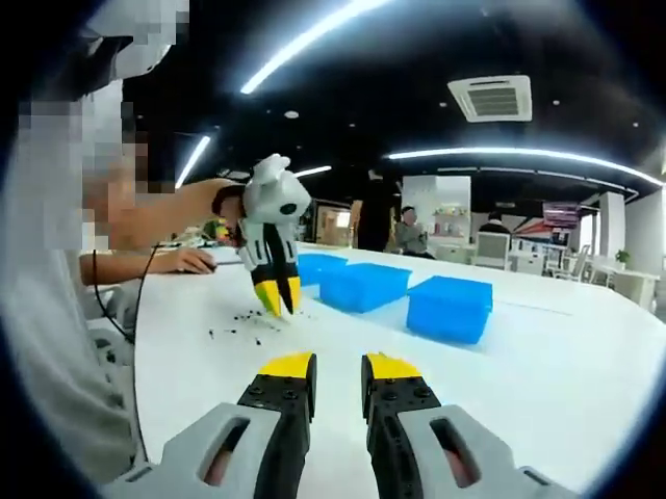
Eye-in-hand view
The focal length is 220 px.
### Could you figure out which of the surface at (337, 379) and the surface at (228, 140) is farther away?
The surface at (228, 140).

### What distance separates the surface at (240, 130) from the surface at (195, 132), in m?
0.97 metres.

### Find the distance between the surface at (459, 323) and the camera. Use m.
0.24 metres.

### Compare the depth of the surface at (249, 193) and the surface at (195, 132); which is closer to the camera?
The surface at (249, 193).

